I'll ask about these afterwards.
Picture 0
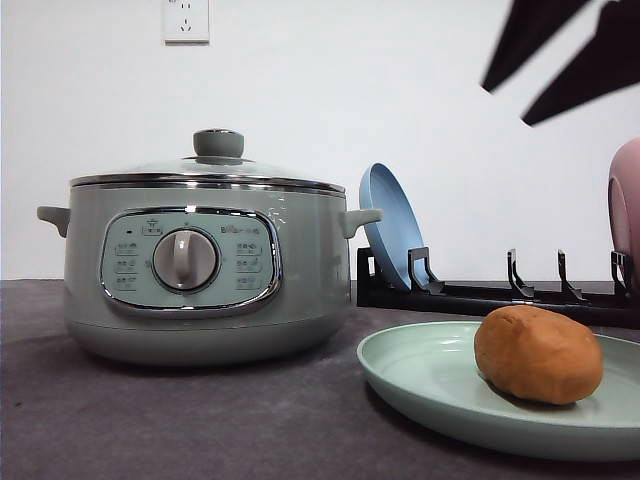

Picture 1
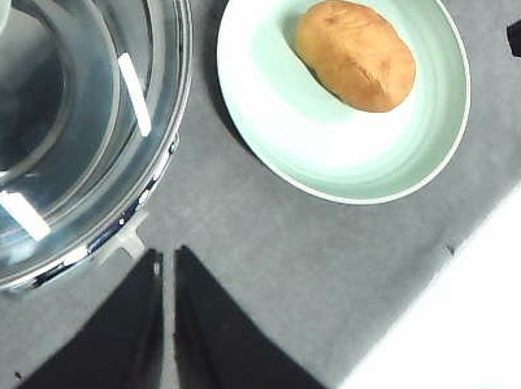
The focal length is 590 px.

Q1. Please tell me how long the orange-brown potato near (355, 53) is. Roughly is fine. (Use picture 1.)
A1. Approximately 0.10 m.

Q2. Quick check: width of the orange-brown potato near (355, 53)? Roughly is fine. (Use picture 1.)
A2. Best guess: 0.07 m.

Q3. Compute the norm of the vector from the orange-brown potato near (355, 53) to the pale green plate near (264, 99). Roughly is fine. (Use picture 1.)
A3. About 0.07 m, straight-line.

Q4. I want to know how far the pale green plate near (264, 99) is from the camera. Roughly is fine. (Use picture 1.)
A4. It's 0.45 m away.

